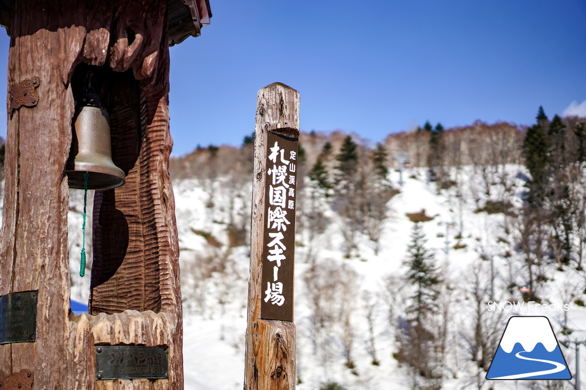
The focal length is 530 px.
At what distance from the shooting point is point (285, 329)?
3.34 meters

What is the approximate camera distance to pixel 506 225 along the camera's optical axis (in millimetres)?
43344

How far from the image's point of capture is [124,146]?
3725 millimetres

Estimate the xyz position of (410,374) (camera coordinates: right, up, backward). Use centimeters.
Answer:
(602, -923, -2719)

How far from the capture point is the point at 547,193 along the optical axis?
4506 centimetres

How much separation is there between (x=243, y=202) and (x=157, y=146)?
50.0m

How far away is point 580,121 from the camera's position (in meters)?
58.8

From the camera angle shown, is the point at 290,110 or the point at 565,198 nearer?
the point at 290,110

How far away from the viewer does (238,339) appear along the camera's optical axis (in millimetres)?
30875

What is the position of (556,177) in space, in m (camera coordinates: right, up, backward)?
(22.90, 1.55, -46.16)

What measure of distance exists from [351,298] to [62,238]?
32.1 m

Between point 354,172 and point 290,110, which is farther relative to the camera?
point 354,172

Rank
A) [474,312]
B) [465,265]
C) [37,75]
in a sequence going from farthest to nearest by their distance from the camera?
[465,265] → [474,312] → [37,75]

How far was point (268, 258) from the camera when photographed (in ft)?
11.2

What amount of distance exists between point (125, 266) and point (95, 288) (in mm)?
289

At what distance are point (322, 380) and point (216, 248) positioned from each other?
19.8 metres

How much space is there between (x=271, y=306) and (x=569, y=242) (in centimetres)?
4253

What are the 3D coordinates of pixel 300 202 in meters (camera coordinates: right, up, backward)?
(0.71, -0.73, -49.72)

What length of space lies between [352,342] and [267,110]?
29.4 metres

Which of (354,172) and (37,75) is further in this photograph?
(354,172)

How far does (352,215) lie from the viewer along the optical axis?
48.3 metres

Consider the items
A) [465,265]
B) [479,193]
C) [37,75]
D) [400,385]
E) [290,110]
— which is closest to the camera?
[37,75]

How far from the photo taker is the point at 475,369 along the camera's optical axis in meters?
28.0
